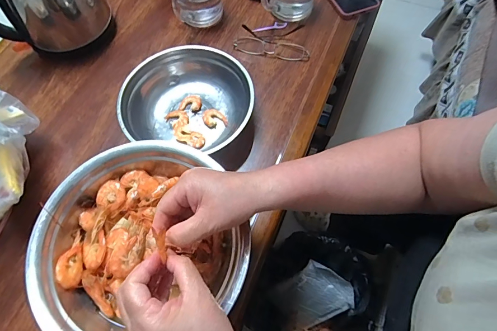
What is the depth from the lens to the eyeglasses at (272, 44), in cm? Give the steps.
Opposite edges: (241, 37), (306, 61)
Physical size across the view: about 12.4 cm
Size in pixels = sqrt((306 - 241)^2 + (61 - 37)^2) = 69 px
Focal length: about 330 px
Depth = focal length * physical size / size in pixels = 330 * 12.4 / 69 = 59.3 cm
